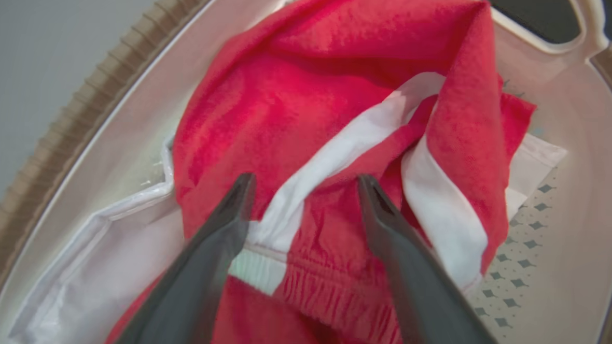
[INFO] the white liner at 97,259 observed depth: 0.12 metres.
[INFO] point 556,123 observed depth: 0.15 metres.
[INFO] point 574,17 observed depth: 0.12 metres.
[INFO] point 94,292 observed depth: 0.11 metres.
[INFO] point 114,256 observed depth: 0.12 metres.
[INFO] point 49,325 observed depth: 0.10 metres.
